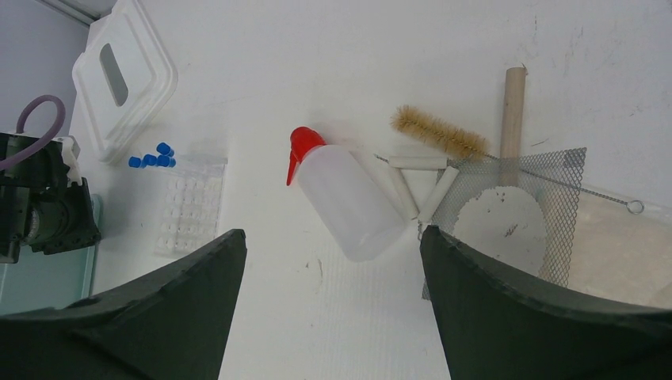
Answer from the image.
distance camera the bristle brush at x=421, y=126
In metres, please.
0.31 m
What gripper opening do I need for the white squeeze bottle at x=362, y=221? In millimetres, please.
56 mm
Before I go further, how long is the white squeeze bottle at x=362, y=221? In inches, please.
6 in
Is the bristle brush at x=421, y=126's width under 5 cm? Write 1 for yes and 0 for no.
1
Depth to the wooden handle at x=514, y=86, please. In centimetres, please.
27 cm
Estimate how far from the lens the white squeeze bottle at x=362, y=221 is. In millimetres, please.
286 mm
